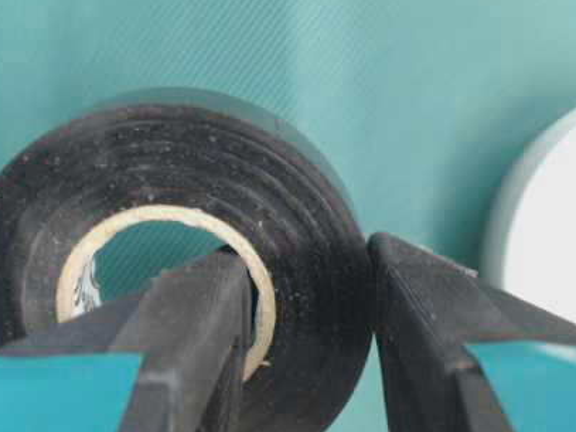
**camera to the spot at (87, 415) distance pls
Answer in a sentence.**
Its depth is about 8.4 centimeters.

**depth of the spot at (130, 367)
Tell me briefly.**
About 9.3 centimeters from the camera.

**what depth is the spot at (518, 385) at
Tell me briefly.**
Roughly 9.0 centimeters.

